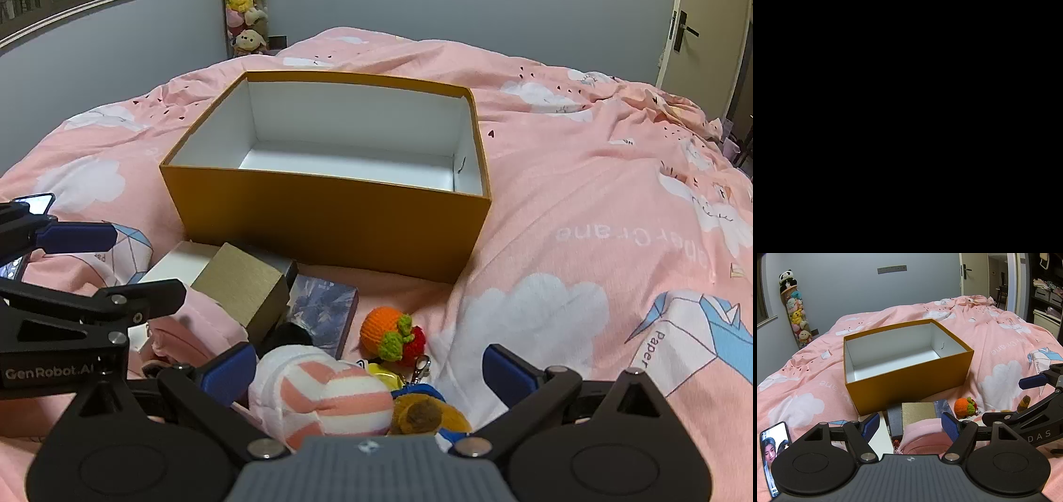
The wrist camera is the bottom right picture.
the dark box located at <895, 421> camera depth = 27.5 cm
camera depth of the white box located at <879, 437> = 25.3 cm
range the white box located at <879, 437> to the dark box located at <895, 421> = 4.4 cm
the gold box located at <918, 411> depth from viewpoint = 24.2 cm
